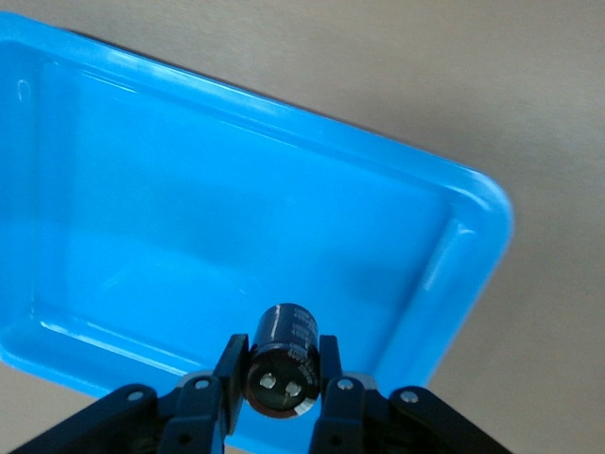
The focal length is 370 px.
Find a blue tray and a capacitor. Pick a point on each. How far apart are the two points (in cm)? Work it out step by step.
Blue tray: pixel (177, 202), depth ≈ 25.6 cm
Capacitor: pixel (282, 382), depth ≈ 13.9 cm
Difference across the image ≈ 11.2 cm
Depth difference = 25.6 − 13.9 = 11.7 cm
Distance = √(difference across the image² + depth difference²) = √(11.2² + 11.7²) = 16.2 cm
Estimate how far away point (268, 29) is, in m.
0.212
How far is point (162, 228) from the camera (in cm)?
26.5
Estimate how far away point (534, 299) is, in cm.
25.1
